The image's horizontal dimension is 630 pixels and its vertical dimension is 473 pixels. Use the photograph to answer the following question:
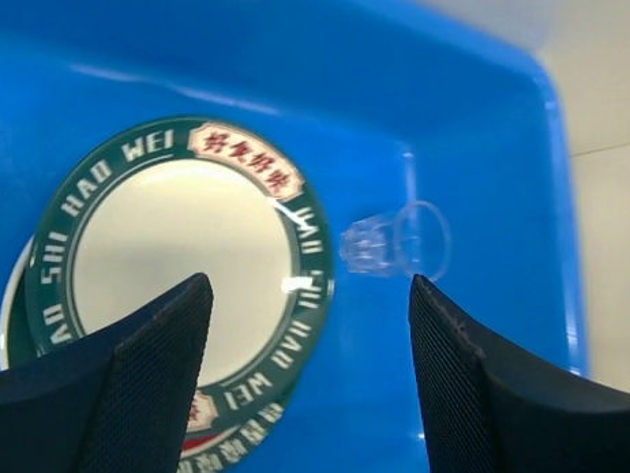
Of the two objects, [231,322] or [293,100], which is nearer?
[231,322]

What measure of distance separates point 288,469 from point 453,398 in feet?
1.128

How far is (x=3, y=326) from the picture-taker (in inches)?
10.83

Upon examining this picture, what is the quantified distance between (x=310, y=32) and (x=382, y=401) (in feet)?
1.020

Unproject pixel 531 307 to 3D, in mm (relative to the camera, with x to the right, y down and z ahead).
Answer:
(175, 57, 430)

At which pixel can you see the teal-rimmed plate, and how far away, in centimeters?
(180, 261), 34.3 centimeters

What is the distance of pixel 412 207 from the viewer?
1.659 feet

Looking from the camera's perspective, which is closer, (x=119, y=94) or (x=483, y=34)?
(x=119, y=94)

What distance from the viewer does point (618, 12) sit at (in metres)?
0.364

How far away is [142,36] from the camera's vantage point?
1.029 ft

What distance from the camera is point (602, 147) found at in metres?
0.703

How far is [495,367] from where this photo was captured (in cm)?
8.3

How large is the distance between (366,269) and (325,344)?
2.91 inches

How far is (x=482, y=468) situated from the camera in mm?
77

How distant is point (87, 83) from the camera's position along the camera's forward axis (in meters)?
0.335

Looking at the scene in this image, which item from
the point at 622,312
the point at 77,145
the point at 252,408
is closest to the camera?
the point at 77,145

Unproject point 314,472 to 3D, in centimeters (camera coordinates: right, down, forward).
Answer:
(0.0, 18.1, 41.4)

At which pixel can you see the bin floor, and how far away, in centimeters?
[438,96], 43.2 centimeters

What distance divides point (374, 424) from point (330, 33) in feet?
1.042
